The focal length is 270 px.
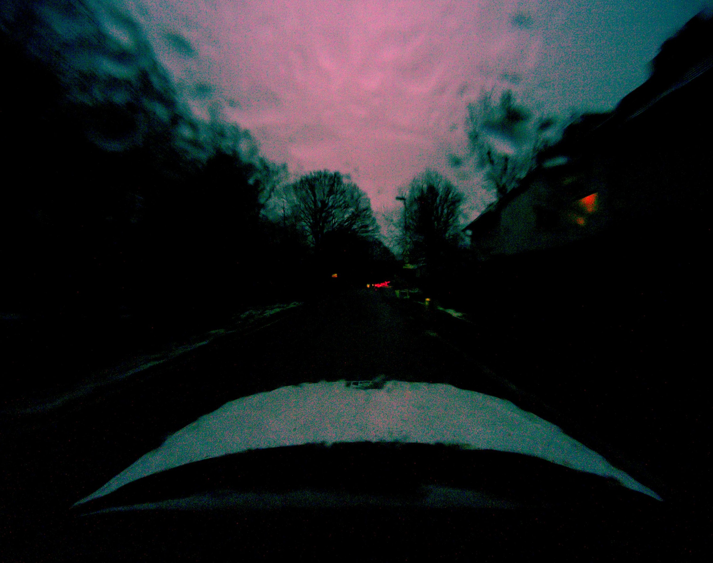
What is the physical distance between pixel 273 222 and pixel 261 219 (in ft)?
18.0

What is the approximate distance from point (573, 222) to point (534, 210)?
175 cm

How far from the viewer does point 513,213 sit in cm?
1335

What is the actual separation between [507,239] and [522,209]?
1687 mm

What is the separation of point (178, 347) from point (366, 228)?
31491mm

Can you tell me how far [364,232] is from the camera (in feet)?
120

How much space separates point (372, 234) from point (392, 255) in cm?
2279

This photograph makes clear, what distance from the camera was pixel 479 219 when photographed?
14.8 m

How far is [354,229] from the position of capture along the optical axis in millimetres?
37132

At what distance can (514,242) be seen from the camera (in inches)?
523

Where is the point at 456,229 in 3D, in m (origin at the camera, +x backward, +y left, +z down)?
(-23.57, -8.38, -4.36)

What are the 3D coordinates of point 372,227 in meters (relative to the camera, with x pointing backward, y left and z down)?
(-40.89, -1.73, -7.98)

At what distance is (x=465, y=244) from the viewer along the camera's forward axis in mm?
24424

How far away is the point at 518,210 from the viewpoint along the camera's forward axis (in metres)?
13.4

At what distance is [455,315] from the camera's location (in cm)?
1048

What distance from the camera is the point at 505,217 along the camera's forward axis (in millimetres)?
13368

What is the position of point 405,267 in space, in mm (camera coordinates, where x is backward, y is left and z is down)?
(-20052, -3271, -925)
